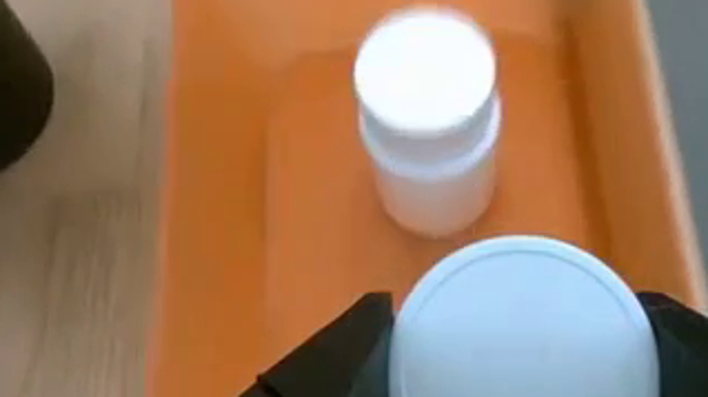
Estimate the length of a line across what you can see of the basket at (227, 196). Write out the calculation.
Physical size ≈ 13.1 cm
Opposite edges: (166, 181), (659, 78)
Size in the image = √((659 - 166)² + (181 - 78)²) = 504 px
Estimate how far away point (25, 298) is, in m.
0.24
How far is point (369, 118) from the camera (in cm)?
18.4
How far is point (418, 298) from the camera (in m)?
0.10
